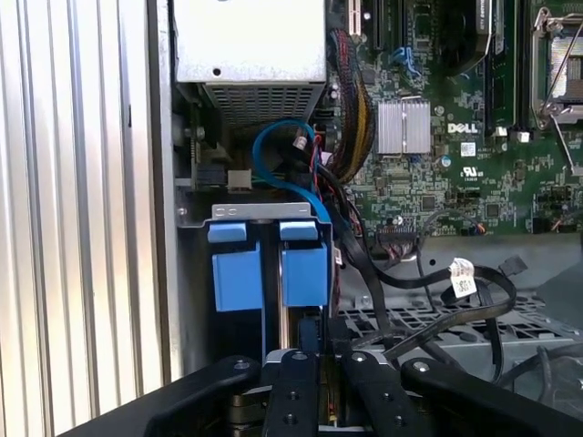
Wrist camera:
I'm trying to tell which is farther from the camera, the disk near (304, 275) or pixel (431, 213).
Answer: pixel (431, 213)
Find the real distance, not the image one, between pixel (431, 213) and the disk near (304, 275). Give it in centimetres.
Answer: 18.4 cm
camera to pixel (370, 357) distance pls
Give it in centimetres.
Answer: 11.8 cm
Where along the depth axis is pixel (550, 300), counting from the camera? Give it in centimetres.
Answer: 27.4 cm
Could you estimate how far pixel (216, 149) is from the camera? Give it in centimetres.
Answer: 19.7 cm
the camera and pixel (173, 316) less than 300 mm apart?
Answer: yes
